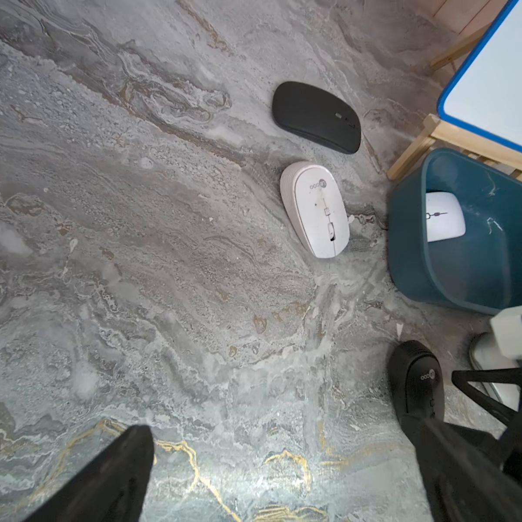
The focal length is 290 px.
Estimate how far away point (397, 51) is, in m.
0.42
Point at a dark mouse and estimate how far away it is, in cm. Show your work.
Pixel: (308, 111)
Edge pixels: (273, 97), (360, 133)
Span in pixels = sqrt((360 - 273)^2 + (133 - 97)^2) = 94 px
Real span ≈ 10.6 cm
Depth = focal length * real span / span in pixels = 290 * 10.6 / 94 = 32.7 cm
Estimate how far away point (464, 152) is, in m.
0.33
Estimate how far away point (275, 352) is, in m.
0.27
